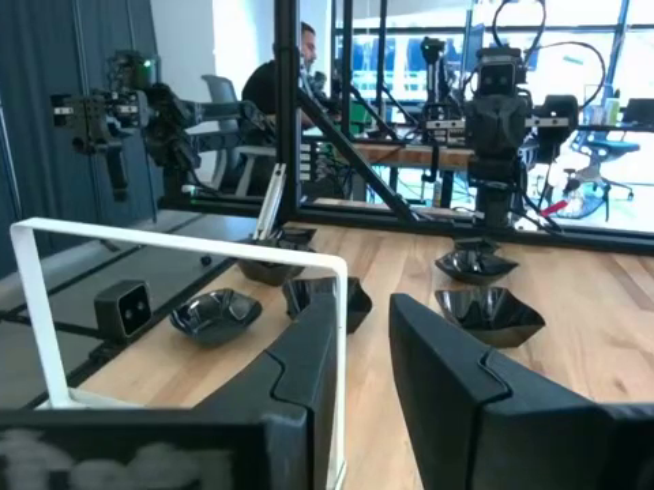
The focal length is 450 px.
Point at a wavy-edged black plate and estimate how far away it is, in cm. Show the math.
Location: (215, 317)
Opposite edges: (184, 333), (253, 298)
Apparent size = √((253 − 184)² + (333 − 298)²) = 77 px
Physical size ≈ 8.0 cm
Depth = focal length × physical size ÷ apparent size = 450 × 8.0 ÷ 77 = 46.8 cm
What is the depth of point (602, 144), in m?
3.99
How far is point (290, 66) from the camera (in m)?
0.73
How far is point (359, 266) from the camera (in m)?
0.63
